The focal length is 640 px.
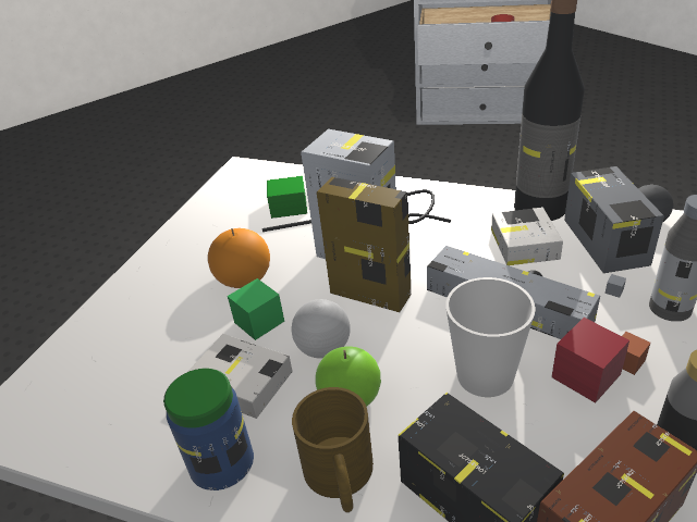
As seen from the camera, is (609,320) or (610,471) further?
(609,320)

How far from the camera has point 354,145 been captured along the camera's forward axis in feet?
2.598

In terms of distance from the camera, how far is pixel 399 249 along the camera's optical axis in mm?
734

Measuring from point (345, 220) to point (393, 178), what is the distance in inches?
4.69

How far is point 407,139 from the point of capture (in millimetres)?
2662

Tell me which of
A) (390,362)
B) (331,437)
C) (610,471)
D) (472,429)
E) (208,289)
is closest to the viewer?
(610,471)

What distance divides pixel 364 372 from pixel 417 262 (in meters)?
0.258

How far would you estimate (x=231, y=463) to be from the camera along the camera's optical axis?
1.950ft

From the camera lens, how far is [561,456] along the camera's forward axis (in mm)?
609

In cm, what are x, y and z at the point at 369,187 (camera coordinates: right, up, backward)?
(2.4, 8.4, -73.0)

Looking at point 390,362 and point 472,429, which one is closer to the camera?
point 472,429

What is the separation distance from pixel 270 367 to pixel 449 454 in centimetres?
23.8

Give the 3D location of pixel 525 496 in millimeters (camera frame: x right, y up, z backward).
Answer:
(140, -186, -501)

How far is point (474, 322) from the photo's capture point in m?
0.692

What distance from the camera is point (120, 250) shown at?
2205 mm

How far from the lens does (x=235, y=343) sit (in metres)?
0.732

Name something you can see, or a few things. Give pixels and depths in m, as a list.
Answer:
- box (366, 241): 0.742 m
- mug (330, 427): 0.636 m
- bottle (696, 399): 0.532 m
- cube (256, 309): 0.751 m

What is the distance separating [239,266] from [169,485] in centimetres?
27.9
